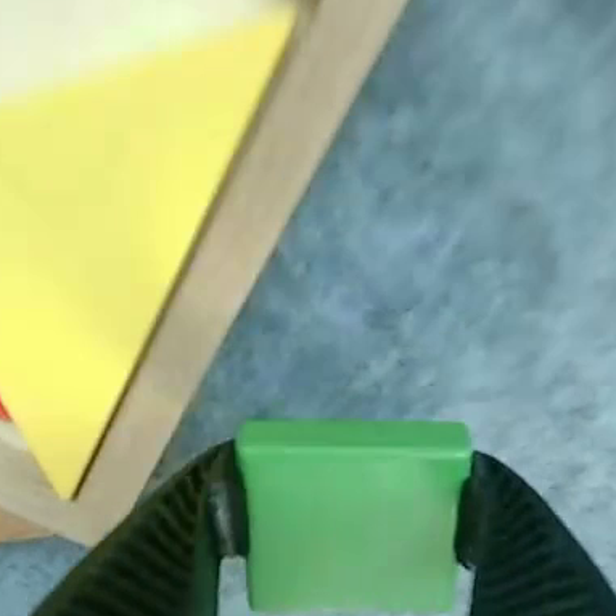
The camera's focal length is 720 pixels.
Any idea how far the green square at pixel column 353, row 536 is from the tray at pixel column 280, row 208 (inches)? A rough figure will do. 2 inches
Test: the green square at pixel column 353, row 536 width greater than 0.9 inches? Yes
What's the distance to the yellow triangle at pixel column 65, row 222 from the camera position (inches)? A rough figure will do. 4 inches
